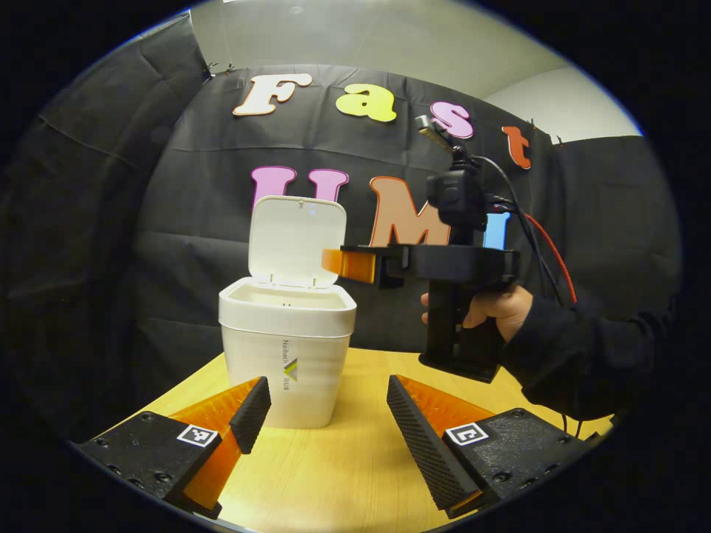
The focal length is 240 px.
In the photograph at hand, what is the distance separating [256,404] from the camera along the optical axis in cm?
10.6

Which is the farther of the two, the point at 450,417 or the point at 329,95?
the point at 329,95

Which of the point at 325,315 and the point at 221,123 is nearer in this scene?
the point at 325,315

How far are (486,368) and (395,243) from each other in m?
0.584

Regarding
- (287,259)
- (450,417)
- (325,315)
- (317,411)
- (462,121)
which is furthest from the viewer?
(462,121)

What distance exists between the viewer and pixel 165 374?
62.6 centimetres

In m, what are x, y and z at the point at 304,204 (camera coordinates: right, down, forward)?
(-0.096, -0.136, 0.429)

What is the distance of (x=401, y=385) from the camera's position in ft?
0.418

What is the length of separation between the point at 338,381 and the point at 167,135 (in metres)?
1.054

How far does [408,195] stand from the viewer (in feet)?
2.217

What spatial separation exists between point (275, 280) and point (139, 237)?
2.078 ft

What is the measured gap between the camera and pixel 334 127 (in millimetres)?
661

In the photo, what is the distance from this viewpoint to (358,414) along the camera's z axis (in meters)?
0.372

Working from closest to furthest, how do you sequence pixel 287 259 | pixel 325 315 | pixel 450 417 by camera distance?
pixel 450 417
pixel 325 315
pixel 287 259

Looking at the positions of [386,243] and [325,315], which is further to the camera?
[386,243]

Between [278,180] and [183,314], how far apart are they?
0.621 m

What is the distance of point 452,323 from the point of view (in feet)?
0.606

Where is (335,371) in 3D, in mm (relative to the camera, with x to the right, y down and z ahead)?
(-25, 171, 303)

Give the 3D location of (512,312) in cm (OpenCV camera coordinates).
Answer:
(12.0, 3.8, 14.5)

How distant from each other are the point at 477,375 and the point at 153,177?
1.044 m

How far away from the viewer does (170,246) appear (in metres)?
0.605

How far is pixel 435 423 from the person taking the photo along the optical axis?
0.082 metres

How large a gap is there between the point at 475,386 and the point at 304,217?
61.5 centimetres
